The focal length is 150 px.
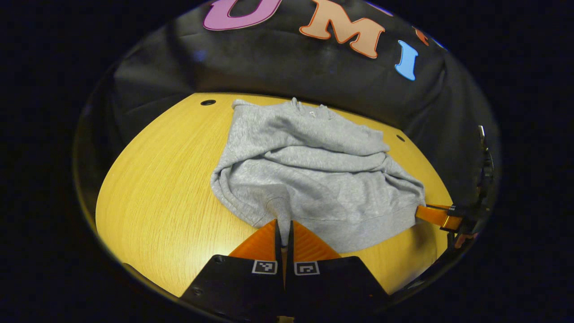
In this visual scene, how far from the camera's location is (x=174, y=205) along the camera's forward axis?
5.76 inches

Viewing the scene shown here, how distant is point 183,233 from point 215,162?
140 millimetres

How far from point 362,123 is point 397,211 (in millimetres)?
433

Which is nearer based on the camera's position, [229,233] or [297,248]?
[297,248]

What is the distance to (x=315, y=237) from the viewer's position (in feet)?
0.350

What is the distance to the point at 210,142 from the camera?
0.823 ft

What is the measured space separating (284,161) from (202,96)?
0.480 metres

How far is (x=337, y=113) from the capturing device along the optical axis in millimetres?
420

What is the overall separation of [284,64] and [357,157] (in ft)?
1.384

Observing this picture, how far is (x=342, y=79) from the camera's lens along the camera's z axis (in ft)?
1.394

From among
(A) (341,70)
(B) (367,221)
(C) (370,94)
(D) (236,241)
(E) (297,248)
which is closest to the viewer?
(E) (297,248)

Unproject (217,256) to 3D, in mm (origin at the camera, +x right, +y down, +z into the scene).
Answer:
(-44, 66, 65)

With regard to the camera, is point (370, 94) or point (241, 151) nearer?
point (241, 151)

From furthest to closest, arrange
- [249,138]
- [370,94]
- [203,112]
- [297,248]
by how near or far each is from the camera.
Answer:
1. [370,94]
2. [203,112]
3. [249,138]
4. [297,248]

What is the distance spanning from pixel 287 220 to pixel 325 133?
0.639 feet

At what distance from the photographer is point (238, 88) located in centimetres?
44.8

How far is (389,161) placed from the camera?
26.6 cm

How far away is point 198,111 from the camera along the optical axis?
0.336m

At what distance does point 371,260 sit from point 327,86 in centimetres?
58.8

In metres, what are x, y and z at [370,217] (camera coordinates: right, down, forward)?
(0.129, 0.092, 0.181)

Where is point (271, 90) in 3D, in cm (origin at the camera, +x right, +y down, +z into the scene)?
(-5.9, -31.3, 46.9)

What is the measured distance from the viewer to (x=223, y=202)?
165 mm

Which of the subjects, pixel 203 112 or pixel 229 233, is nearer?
pixel 229 233
